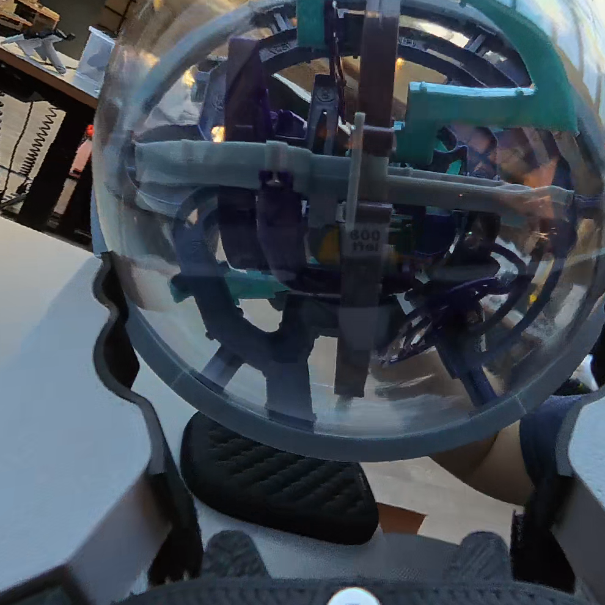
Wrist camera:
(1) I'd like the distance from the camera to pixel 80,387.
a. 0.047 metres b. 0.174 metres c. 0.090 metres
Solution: c
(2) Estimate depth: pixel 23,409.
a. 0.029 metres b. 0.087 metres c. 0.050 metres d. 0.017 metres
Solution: b
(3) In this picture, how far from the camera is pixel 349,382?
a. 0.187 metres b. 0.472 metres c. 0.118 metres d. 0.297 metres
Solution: c
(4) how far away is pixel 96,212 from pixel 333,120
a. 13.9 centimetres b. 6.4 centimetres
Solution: b
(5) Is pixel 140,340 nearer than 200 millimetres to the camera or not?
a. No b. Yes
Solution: b
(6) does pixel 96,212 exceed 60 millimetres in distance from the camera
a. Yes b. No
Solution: a
